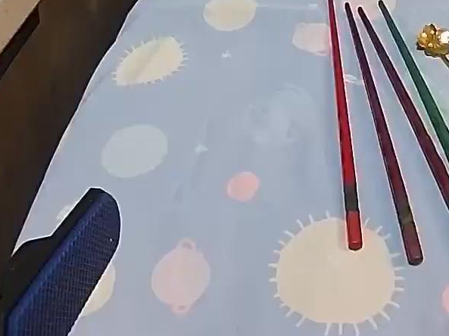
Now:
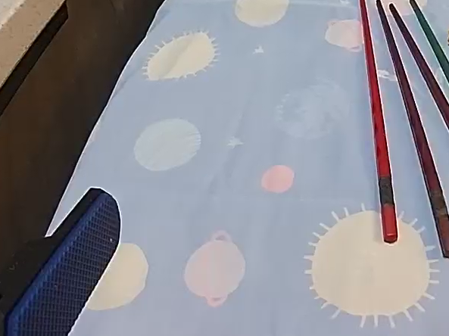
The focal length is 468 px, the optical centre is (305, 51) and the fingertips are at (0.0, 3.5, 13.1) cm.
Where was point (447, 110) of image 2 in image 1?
[414, 115]
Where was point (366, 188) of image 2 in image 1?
[331, 195]
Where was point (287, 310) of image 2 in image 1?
[252, 318]
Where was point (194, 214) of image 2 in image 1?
[160, 221]
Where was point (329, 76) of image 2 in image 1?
[296, 81]
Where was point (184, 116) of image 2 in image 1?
[152, 121]
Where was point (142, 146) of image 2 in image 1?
[110, 152]
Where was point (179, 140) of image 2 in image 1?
[147, 146]
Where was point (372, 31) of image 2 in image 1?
[339, 34]
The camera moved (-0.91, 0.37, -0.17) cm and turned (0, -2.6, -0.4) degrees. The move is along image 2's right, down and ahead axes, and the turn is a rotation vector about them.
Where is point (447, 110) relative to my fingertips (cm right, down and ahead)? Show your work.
In image 1: (414, 115)
Lens distortion: too large to triangulate
Depth ≈ 29.1 cm
Right of the camera ≈ 9.2 cm
Down from the camera ≈ 3.8 cm
From the fingertips = (right, down, depth) − fingertips = (9.2, 3.8, 29.1) − (0.0, 3.5, 13.1) = (9.2, 0.3, 16.0) cm
Would closing now pinch that exact spot? no
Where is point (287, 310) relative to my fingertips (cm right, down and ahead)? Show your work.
In image 1: (252, 318)
Lens distortion: too large to triangulate
Depth ≈ 20.7 cm
Right of the camera ≈ -0.9 cm
Down from the camera ≈ 12.9 cm
From the fingertips = (right, down, depth) − fingertips = (-0.9, 12.9, 20.7) − (0.0, 3.5, 13.1) = (-0.9, 9.4, 7.6) cm
Would closing now pinch that exact spot? no
